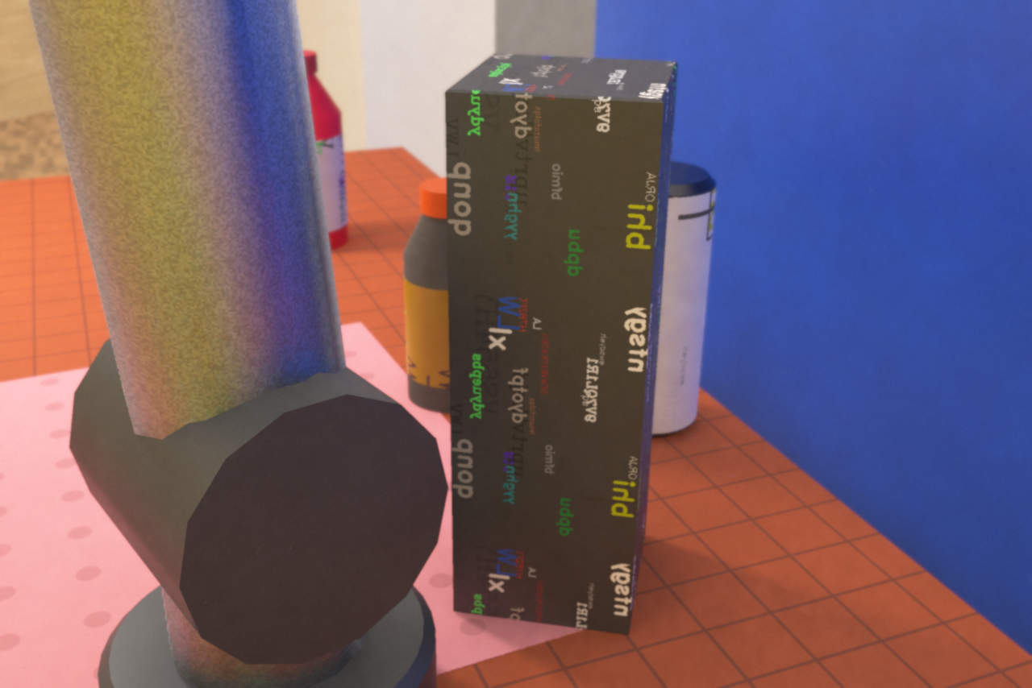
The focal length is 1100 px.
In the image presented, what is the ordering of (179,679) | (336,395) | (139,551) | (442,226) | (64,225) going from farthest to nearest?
(64,225) > (442,226) > (179,679) > (139,551) > (336,395)

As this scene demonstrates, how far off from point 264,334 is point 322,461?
0.125 ft

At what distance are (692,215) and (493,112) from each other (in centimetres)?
18.9

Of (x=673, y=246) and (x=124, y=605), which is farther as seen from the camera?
(x=673, y=246)

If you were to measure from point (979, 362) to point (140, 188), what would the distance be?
59.4 centimetres

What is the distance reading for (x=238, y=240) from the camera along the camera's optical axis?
10.95 inches

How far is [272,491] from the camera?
29.4 centimetres

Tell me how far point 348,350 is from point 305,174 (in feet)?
1.230

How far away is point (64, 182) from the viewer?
980 mm

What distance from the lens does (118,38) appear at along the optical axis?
0.824 feet

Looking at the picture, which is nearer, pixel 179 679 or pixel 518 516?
pixel 179 679

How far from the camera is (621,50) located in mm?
1106

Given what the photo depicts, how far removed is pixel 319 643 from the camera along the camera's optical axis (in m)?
0.322

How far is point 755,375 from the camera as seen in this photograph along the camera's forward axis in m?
0.962

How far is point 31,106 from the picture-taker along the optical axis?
387.9 cm

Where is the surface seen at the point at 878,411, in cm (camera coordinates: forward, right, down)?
(81.4, 26.8, 5.0)

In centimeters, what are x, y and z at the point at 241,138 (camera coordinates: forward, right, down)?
(26.9, -6.7, -5.0)
